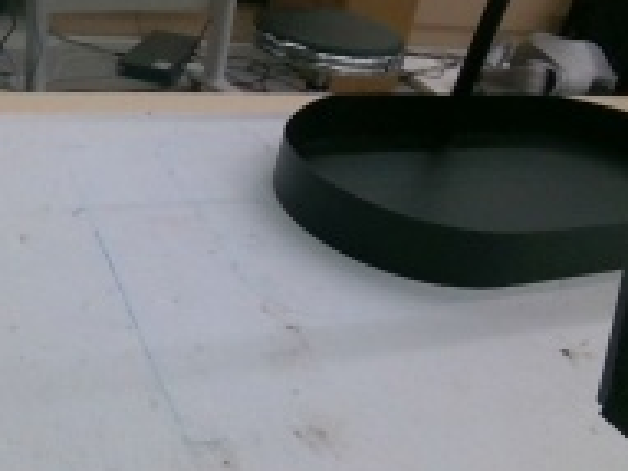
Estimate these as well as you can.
Which one is closer to the lens, the spot at pixel column 386, row 123 or the spot at pixel column 1, row 327, in this image? the spot at pixel column 1, row 327
I'd like to know the distance between the spot at pixel column 248, row 446 and the spot at pixel column 192, row 97. (Unit: cm) 32.0 centimetres
Is it more than 25 centimetres from the camera to the spot at pixel column 192, row 97? Yes or no? yes
Of the two, the spot at pixel column 366, row 278 and the spot at pixel column 179, row 116, which one is farther back? the spot at pixel column 179, row 116
Could you figure out which of the spot at pixel column 248, row 446 and the spot at pixel column 606, row 1 is farther away? the spot at pixel column 606, row 1
How far apart are the spot at pixel column 1, row 327 and the spot at pixel column 386, row 123 in real space, point to point (cm)? 29.3 centimetres
